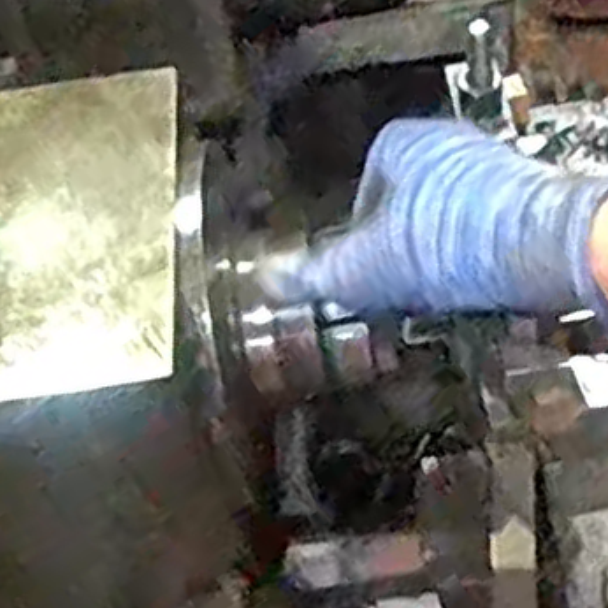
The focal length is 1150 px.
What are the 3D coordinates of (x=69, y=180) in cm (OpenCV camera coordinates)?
(-8.8, -4.7, 44.6)

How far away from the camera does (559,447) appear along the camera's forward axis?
49.3 centimetres

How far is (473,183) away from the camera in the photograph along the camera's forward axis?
0.38 meters

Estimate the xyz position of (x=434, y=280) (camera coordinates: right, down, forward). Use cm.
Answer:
(4.3, -0.8, 38.0)

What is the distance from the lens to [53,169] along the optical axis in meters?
0.45

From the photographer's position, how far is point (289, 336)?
45.7 cm

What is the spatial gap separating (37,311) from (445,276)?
5.62 inches

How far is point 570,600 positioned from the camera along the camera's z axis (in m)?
0.46

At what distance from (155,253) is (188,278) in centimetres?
1.6

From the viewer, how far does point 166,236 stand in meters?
0.43

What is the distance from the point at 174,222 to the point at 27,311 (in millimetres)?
62

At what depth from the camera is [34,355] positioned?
400 mm

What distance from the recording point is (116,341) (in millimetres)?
400

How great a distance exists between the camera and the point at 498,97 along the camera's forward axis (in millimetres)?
517

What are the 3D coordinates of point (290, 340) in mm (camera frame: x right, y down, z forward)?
(-5, 14, 457)
